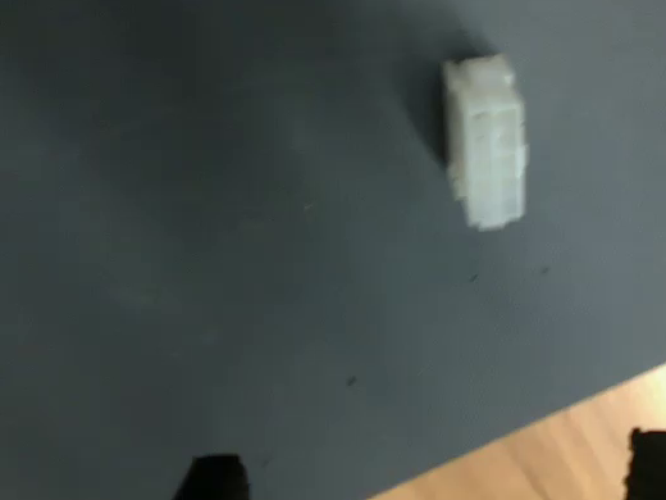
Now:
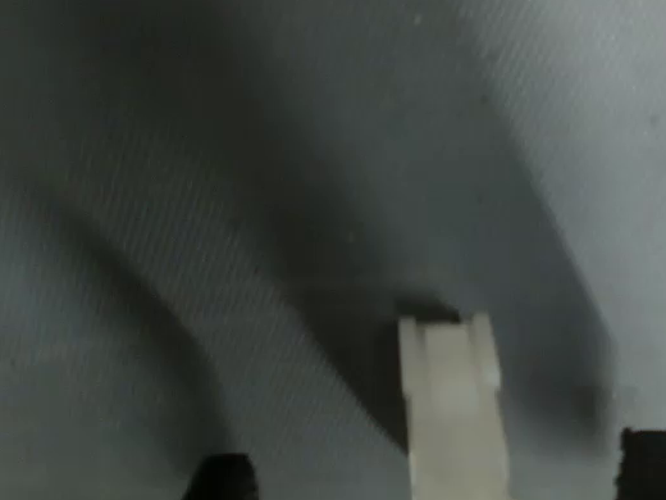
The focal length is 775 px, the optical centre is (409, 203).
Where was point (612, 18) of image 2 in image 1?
out of view
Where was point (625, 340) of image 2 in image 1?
[583, 77]
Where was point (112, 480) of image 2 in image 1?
[233, 198]
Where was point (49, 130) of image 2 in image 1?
out of view
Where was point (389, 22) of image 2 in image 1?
out of view
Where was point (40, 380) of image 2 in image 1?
[187, 117]
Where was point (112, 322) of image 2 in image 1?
[238, 70]
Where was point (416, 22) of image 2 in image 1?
out of view
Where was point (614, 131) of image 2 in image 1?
out of view
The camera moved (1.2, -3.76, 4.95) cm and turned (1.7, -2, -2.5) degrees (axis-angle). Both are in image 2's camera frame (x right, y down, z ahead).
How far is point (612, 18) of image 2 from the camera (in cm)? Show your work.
In image 1: out of view, so can't triangulate
Estimated depth: about 8.7 cm
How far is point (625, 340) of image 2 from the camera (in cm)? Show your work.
In image 1: (583, 77)
Lens distortion: small
Without the rotation = (583, 77) rotated by (-1.7, 2, 2.5) degrees = (616, 108)
Disparity in y = 108 - 340 = -232 px
Pixels from centre = 108 - 203 = -95 px
Depth = (focal length * move down - pixels from centre * move ahead) / disparity = (775 * (-3.76) - (-95) * 4.95) / (-232) = (-2914 - (-470.25)) / (-232) = -2443.75 / (-232) = 10.5 cm
